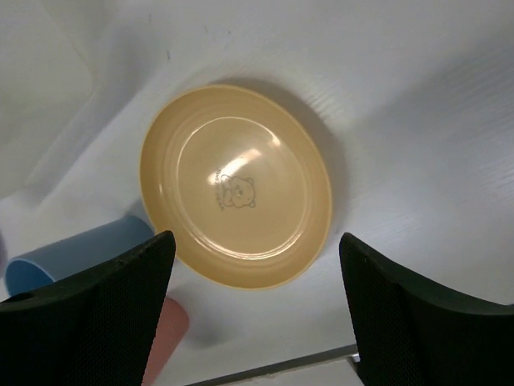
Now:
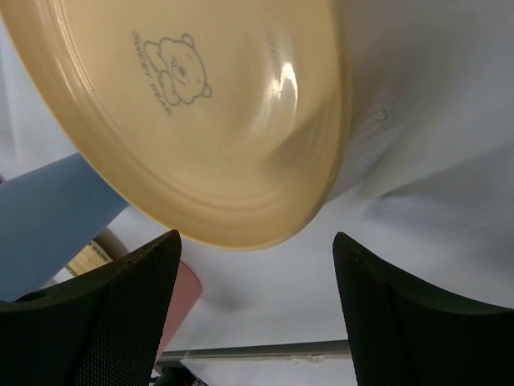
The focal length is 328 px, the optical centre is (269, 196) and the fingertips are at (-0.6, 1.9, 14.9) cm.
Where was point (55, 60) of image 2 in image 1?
[160, 172]
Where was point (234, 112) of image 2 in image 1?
[265, 217]
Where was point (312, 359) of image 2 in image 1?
[270, 376]
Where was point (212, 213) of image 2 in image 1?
[232, 268]
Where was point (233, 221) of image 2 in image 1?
[247, 273]
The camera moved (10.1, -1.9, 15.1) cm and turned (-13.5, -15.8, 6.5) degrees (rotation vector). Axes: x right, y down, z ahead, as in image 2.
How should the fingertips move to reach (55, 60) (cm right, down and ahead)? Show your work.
Match in image 1: (160, 172)
Lens distortion: small
Corrected for the turn = (160, 172) rotated by (13.5, 15.8, -6.5) degrees = (246, 102)
Shift in x = 246 - 55 = 191 px
Pixels from centre = 246 - 269 = -23 px
Depth = (focal length × move right - pixels from centre × move ahead) / shift = (328 × 10.1 - (-23) × 15.1) / 191 = (3312.8 - (-347.3)) / 191 = 3660.1 / 191 = 19.2 cm
Right of the camera ≈ -12.7 cm
Down from the camera ≈ -8.1 cm
From the fingertips = (right, down, depth) - fingertips = (-12.7, -8.1, 19.2) - (-0.6, 1.9, 14.9) = (-12.1, -10.0, 4.3) cm
Would the fingertips close on that exact spot? no
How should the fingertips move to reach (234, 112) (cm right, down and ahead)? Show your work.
Match in image 1: (265, 217)
Lens distortion: small
Corrected for the turn = (265, 217) rotated by (13.5, 15.8, -6.5) degrees = (356, 133)
Shift in x = 356 - 234 = 122 px
Pixels from centre = 356 - 269 = 87 px
Depth = (focal length × move right - pixels from centre × move ahead) / shift = (328 × 10.1 - 87 × 15.1) / 122 = (3312.8 - 1313.7) / 122 = 1999.1 / 122 = 16.4 cm
Right of the camera = (x - centre x) × depth / focal length = (234 - 269) × 16.4 / 328 = -1.8 cm
Down from the camera = (y - centre y) × depth / focal length = (112 - 196) × 16.4 / 328 = -4.2 cm
From the fingertips = (right, down, depth) - fingertips = (-1.8, -4.2, 16.4) - (-0.6, 1.9, 14.9) = (-1.2, -6.1, 1.5) cm
Would the fingertips close on that exact spot? no
